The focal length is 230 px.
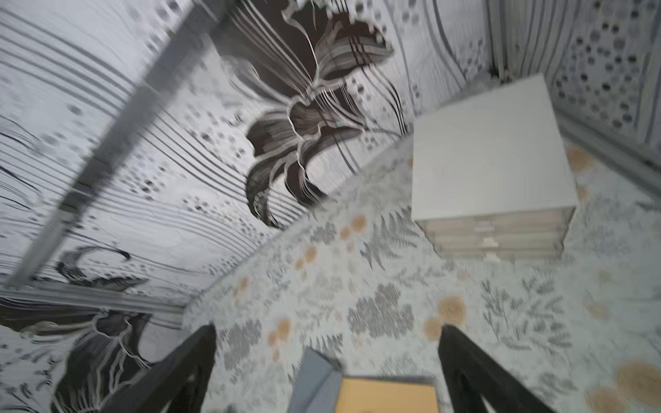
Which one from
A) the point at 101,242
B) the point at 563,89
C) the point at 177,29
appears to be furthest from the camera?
the point at 101,242

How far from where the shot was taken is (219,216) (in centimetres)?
63.2

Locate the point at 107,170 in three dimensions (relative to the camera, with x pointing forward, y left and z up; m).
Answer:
(0.429, 0.408, 0.062)

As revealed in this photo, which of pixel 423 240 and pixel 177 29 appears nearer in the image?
pixel 177 29

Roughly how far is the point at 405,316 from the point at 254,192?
43.6cm

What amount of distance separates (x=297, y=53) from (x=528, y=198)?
395 mm

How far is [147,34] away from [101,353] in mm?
813

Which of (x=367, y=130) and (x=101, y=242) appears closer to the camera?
(x=367, y=130)

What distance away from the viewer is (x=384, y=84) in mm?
484

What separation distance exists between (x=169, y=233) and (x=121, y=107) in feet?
1.17

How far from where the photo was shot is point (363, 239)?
0.51 metres

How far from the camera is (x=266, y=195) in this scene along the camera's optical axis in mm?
618

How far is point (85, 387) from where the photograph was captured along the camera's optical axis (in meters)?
0.61

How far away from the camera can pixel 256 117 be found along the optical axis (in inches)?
18.48

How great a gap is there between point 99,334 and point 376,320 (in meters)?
0.83

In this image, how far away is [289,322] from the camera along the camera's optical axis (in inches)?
21.25

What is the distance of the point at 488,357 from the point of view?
75 millimetres

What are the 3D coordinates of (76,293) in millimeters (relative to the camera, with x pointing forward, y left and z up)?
(677, 734, -238)

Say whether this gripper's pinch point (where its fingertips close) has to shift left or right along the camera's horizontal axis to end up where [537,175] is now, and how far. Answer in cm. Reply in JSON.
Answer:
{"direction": "right", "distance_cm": 21.5}

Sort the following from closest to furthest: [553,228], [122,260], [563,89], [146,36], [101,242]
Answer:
[553,228], [146,36], [563,89], [101,242], [122,260]

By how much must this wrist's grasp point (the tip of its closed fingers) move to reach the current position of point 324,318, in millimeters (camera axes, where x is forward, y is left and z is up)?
(395, 7, -171)

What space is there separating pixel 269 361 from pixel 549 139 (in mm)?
613

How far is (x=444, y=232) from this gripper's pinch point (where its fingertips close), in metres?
0.27

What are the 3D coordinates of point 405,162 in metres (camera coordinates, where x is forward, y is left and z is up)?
(0.519, -0.175, 0.091)

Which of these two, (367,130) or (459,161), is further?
(367,130)

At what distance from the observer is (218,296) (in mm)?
754

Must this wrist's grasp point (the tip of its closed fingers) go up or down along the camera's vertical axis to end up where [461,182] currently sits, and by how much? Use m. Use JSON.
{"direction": "up", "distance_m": 0.077}
